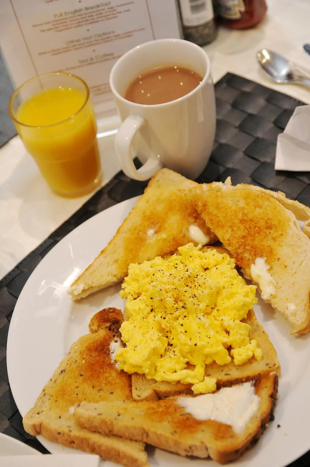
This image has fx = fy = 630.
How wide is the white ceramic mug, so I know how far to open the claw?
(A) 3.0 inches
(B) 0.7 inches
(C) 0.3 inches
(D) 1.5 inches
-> (A) 3.0 inches
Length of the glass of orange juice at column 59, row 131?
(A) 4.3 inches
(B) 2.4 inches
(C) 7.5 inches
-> (A) 4.3 inches
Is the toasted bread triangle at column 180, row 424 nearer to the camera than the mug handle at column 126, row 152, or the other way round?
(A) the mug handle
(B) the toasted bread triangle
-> (B) the toasted bread triangle
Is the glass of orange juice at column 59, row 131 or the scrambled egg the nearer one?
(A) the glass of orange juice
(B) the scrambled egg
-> (B) the scrambled egg
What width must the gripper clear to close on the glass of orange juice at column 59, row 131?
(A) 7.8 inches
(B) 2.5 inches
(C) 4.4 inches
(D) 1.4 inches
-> (B) 2.5 inches
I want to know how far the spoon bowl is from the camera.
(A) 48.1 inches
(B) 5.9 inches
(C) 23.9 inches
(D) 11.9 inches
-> (C) 23.9 inches
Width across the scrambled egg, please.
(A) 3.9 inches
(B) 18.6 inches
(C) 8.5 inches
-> (A) 3.9 inches
